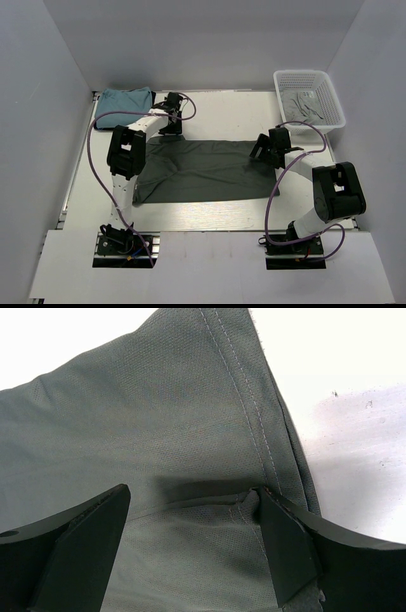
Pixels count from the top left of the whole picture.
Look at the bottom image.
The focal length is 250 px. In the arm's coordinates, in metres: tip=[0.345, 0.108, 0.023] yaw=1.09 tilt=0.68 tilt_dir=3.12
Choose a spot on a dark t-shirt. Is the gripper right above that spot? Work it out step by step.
Dark t-shirt: at (159, 422)
Spot straight below the gripper: (199, 485)
Error right in the picture: about -0.025 m
Error up in the picture: about 0.040 m
Picture right, in the arm's axes = (cos(yaw), sin(yaw)) = (cos(1.09), sin(1.09)) = (0.462, 0.887)
Picture up, in the arm's axes = (-sin(yaw), cos(yaw)) = (-0.887, 0.462)
Move = error right * picture right + error up * picture up = -0.025 * (0.462, 0.887) + 0.040 * (-0.887, 0.462) = (-0.047, -0.004) m
Target = tip + move = (0.345, 0.108) + (-0.047, -0.004) = (0.298, 0.104) m
Distance to move = sqrt((-0.047)^2 + (-0.004)^2) = 0.047 m
Lined up (within 0.02 m)? 0.047 >= 0.02, so no
